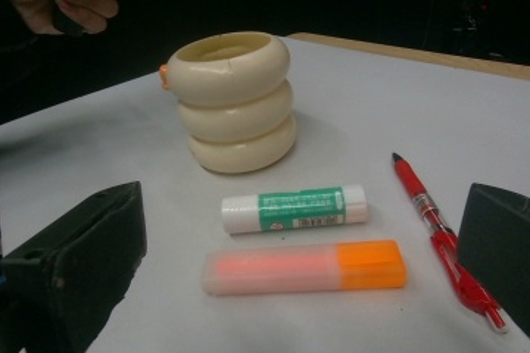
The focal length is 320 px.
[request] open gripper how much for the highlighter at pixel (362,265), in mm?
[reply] 25
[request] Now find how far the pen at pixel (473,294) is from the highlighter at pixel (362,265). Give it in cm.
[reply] 5
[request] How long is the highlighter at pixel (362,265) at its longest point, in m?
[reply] 0.11
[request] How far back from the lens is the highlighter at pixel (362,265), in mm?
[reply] 174
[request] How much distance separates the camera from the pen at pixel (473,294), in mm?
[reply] 161
